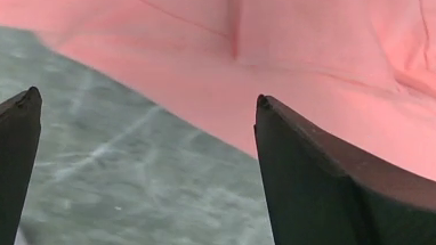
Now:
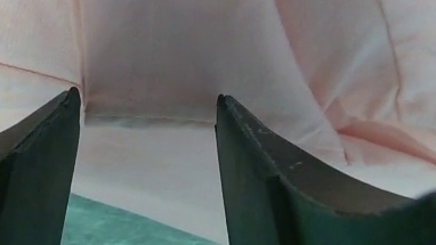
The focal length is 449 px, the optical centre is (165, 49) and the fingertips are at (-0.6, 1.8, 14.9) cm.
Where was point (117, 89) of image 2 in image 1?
[259, 40]
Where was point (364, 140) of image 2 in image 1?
[408, 87]
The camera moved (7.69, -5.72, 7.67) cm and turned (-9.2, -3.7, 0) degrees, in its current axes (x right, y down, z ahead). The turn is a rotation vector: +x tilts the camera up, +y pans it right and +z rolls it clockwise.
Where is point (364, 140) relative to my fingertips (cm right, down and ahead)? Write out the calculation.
Match in image 1: (408, 87)
Lens distortion: small
Corrected for the turn = (408, 87) rotated by (9.2, 3.7, 0) degrees = (447, 15)
Parallax in y = 15 - 140 = -125 px
Pixels from centre = 15 - 49 = -34 px
Depth = (focal length * move down - pixels from centre * move ahead) / parallax = (449 * (-5.72) - (-34) * 7.67) / (-125) = (-2568.28 - (-260.78)) / (-125) = -2307.5 / (-125) = 18.5 cm
Right of the camera = (x - centre x) * depth / focal length = (364 - 165) * 18.5 / 449 = 8.2 cm
Down from the camera = (y - centre y) * depth / focal length = (140 - 49) * 18.5 / 449 = 3.7 cm
Offset = (right, down, depth) - fingertips = (8.2, 3.7, 18.5) - (-0.6, 1.8, 14.9) = (8.8, 1.9, 3.6) cm
Between the fingers? no
